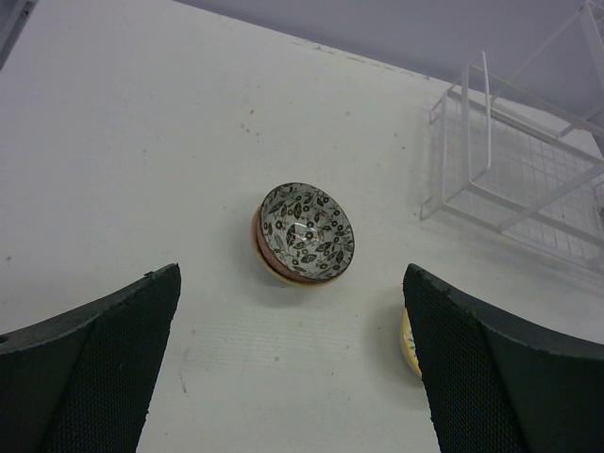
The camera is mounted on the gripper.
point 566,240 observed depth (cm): 64.0
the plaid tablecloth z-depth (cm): No plaid tablecloth visible.
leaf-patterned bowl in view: Yep.
